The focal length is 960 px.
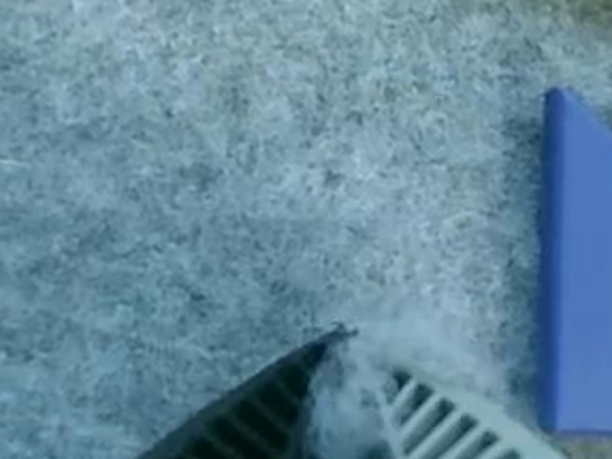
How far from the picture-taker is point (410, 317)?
134mm

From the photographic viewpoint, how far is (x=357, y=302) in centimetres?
13.5

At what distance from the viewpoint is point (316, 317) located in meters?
0.135

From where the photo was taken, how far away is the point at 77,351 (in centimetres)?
13.8

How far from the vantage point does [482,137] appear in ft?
0.441

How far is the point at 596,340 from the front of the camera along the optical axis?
12.2cm

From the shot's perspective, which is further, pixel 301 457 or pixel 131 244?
pixel 131 244

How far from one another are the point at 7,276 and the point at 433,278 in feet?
0.194

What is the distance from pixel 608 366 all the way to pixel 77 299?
73 mm

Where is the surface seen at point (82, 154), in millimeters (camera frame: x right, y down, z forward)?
(-31, -11, 139)

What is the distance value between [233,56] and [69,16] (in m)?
0.024

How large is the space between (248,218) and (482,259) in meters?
0.033

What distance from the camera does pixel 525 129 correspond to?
5.28 inches

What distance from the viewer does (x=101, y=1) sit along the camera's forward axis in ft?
0.459

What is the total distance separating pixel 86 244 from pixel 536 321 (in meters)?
0.064

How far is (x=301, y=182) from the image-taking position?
136mm

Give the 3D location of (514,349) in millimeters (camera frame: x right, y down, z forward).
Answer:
(29, 17, 132)

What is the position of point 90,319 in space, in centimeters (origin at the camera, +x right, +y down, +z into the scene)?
(-3.0, 1.2, 13.8)

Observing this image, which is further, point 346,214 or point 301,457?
point 346,214

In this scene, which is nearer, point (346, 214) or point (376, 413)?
point (376, 413)
